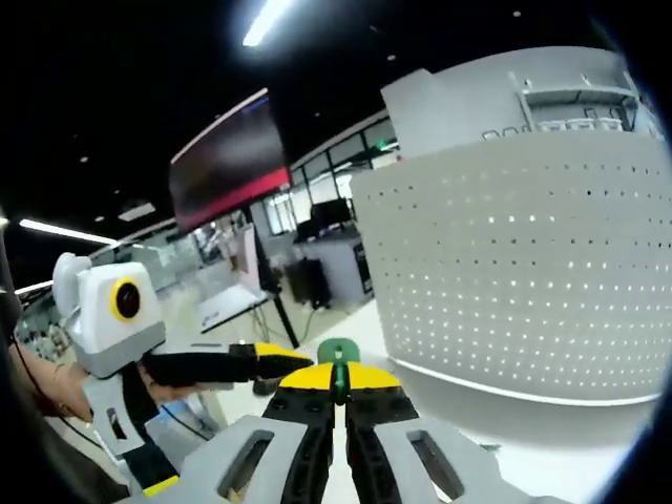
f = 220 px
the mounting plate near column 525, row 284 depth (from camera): 0.2 metres
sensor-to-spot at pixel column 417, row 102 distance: 2.2 metres
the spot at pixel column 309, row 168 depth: 5.1 metres
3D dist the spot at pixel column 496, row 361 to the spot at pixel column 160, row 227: 6.8 metres
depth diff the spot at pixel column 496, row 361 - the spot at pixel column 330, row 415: 0.2 metres
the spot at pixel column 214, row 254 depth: 4.2 metres
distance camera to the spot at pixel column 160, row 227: 4.5 metres
